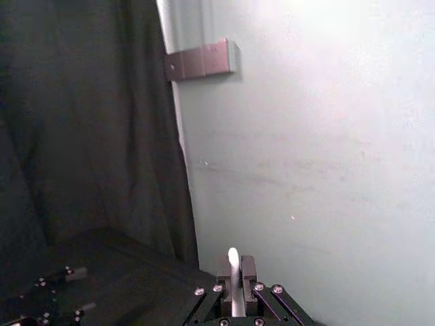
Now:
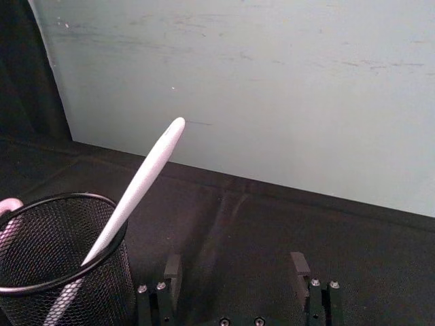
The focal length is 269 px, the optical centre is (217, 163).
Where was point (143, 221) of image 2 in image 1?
out of view
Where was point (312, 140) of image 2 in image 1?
out of view
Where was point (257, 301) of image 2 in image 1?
out of view
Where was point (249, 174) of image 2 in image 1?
[375, 310]
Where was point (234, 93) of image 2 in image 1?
[355, 229]
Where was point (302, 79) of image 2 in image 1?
out of view
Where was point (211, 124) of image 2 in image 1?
[330, 254]
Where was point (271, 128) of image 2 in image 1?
[400, 267]
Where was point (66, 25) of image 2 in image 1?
[206, 163]
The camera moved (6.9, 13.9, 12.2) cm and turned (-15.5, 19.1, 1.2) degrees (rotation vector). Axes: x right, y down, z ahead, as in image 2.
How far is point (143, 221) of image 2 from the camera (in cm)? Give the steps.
Same point in image 1: out of view, so can't triangulate
Estimated depth ≈ 34.7 cm
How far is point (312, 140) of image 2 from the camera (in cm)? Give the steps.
Same point in image 1: out of view, so can't triangulate
Estimated depth ≈ 66.6 cm
